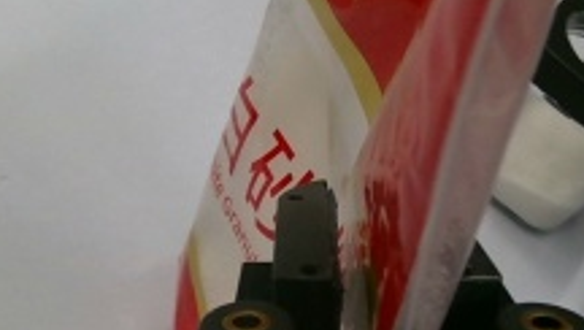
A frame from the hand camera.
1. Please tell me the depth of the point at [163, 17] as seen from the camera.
~0.302 meters.
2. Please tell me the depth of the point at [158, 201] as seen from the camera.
~0.239 meters.
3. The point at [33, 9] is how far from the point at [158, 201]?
~0.115 meters.
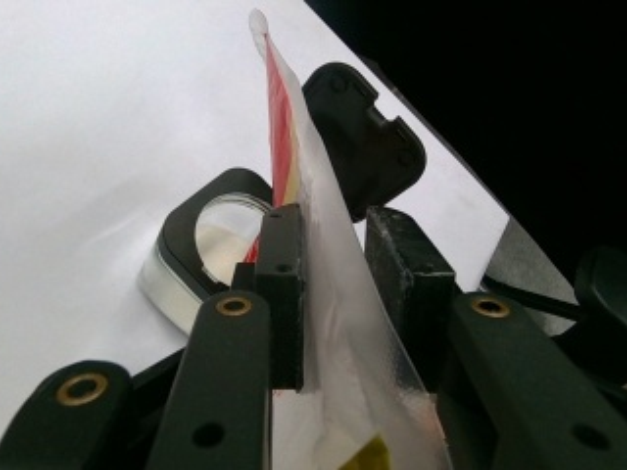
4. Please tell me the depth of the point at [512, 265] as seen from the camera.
~1.537 meters.
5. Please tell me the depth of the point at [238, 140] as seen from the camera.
~0.352 meters.
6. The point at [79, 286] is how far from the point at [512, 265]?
~1.540 meters.
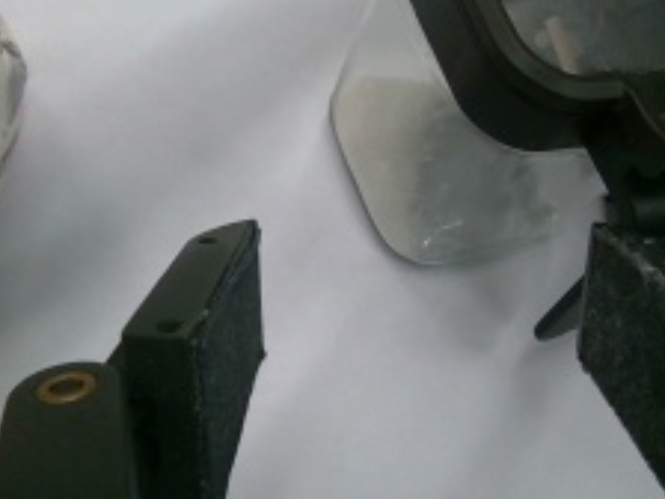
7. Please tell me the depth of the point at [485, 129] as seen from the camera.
~0.149 meters.
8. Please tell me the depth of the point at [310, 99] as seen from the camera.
~0.222 meters.
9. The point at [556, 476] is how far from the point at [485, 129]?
~0.105 meters.
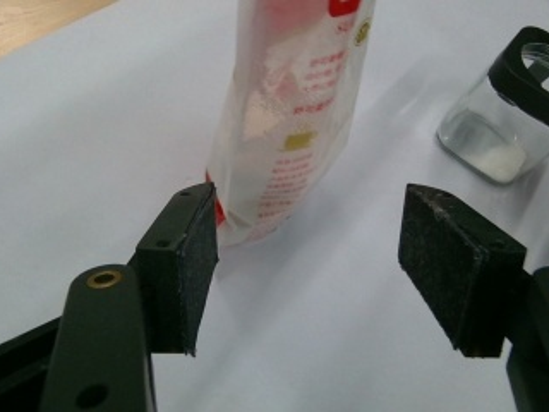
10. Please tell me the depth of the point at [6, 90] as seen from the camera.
~0.248 meters.
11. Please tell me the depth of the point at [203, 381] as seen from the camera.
~0.192 meters.
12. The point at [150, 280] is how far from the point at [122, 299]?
~0.010 meters.
